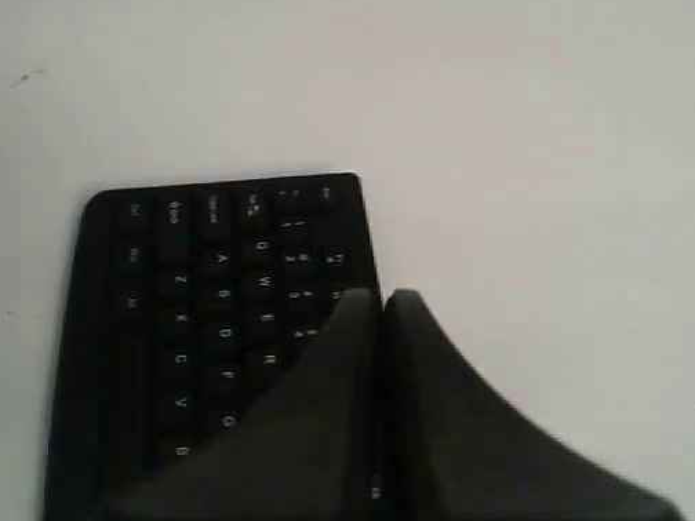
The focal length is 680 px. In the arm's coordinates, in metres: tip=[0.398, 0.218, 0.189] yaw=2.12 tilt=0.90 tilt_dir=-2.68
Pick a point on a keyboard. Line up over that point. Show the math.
Keyboard: pixel (206, 284)
Going straight down, the gripper lands at: (314, 499)
Gap right in the picture ≈ -0.054 m
Gap up in the picture ≈ 0.086 m
Picture right, in the arm's axes = (cos(yaw), sin(yaw)) = (cos(2.12), sin(2.12)) = (-0.522, 0.853)
Picture up, in the arm's axes = (-sin(yaw), cos(yaw)) = (-0.853, -0.522)
Move = gap right × picture right + gap up × picture up = -0.054 × (-0.522, 0.853) + 0.086 × (-0.853, -0.522) = (-0.045, -0.091) m
Target = tip + move = (0.398, 0.218) + (-0.045, -0.091) = (0.353, 0.127) m
Length of the move = √((-0.045)² + (-0.091)²) = 0.102 m
Already lined up (within 0.02 m)? 0.102 ≥ 0.02, so no
